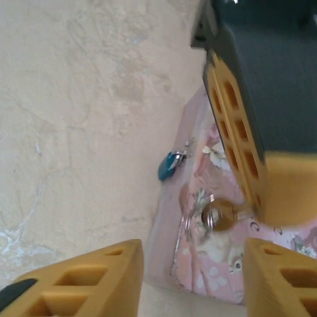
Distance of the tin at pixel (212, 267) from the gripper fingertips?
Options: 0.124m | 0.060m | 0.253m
0.124m
